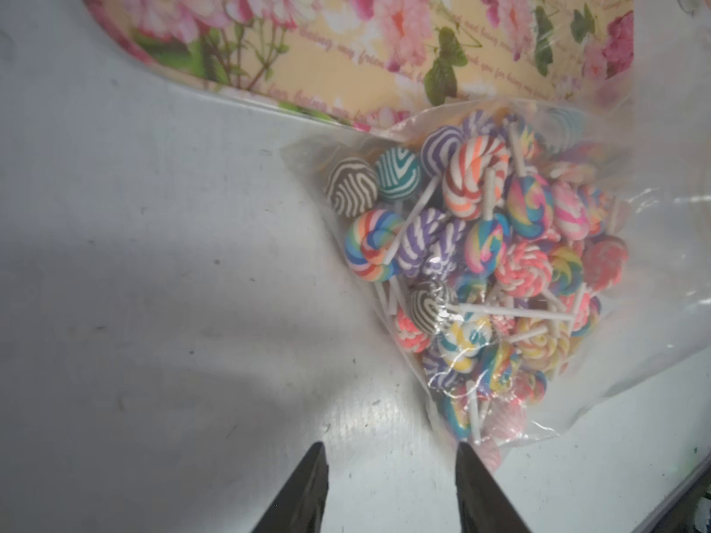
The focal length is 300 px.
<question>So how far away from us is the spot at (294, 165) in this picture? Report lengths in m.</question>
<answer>roughly 0.121 m</answer>
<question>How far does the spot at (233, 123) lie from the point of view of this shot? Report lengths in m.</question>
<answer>roughly 0.112 m</answer>
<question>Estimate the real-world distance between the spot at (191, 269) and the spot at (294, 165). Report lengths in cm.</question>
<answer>roughly 5.3 cm</answer>
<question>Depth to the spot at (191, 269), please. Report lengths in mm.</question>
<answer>roughly 105 mm</answer>
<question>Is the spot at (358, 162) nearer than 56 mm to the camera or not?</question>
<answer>no</answer>
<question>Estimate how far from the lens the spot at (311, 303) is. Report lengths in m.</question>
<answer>roughly 0.124 m</answer>
